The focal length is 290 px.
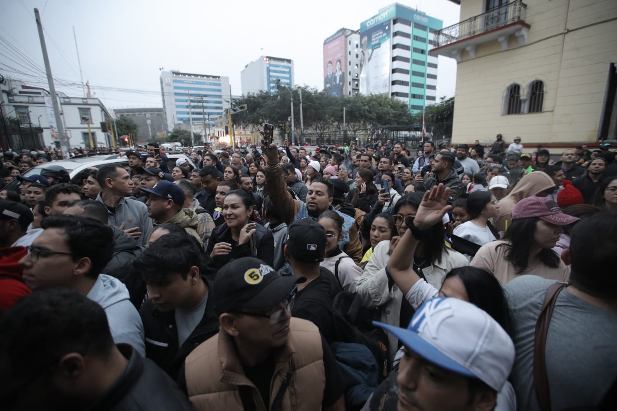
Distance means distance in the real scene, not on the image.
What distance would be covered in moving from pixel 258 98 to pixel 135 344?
137 ft

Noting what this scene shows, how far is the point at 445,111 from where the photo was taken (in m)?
24.0

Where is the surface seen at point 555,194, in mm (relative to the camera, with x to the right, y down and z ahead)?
(4293, -192, 5023)

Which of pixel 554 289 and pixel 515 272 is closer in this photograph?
pixel 554 289

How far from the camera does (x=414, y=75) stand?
7388 centimetres

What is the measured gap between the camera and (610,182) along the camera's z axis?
3.31m

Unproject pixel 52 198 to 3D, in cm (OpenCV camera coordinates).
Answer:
(-284, -7, 322)

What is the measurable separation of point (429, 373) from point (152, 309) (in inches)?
65.0

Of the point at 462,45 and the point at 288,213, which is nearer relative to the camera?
the point at 288,213

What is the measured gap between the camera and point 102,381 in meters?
1.06

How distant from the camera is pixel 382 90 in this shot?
73.3 m

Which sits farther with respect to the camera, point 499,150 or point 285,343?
point 499,150

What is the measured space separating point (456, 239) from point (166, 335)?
2829mm

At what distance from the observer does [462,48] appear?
50.6ft

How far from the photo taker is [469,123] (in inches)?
624

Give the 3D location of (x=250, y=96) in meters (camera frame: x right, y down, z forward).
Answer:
(-7.91, -14.98, 39.81)

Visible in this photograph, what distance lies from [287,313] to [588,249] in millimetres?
1375

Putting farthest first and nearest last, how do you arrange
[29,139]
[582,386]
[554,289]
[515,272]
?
[29,139]
[515,272]
[554,289]
[582,386]

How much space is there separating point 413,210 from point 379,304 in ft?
3.22

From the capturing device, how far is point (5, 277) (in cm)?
166

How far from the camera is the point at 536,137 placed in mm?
13172

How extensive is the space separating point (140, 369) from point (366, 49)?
87.4 metres

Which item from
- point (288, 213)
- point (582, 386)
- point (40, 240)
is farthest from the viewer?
point (288, 213)
